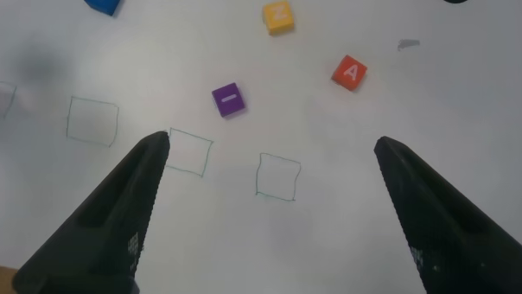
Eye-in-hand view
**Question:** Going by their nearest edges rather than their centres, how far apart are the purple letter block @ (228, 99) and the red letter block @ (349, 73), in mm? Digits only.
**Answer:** 109

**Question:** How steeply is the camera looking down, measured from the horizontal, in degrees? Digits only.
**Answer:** 84

